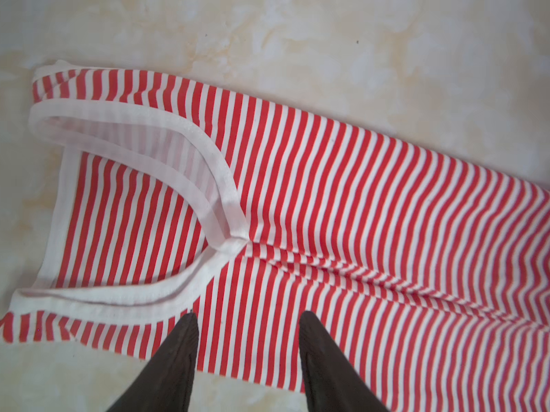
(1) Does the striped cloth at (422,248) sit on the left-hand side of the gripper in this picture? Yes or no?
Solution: No.
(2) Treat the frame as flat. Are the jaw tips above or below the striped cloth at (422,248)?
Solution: Below.
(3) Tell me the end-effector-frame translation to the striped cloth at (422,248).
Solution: Right: 139 mm, then down: 23 mm, then forward: 82 mm.
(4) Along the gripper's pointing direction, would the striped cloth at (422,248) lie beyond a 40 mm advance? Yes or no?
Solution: Yes.
